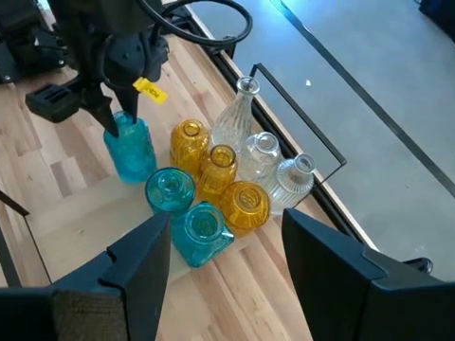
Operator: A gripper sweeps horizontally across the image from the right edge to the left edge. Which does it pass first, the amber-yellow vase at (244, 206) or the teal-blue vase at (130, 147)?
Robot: the amber-yellow vase
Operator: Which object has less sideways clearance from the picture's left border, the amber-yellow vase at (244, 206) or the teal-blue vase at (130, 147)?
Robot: the teal-blue vase
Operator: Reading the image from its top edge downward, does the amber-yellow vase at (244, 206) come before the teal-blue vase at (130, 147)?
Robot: no
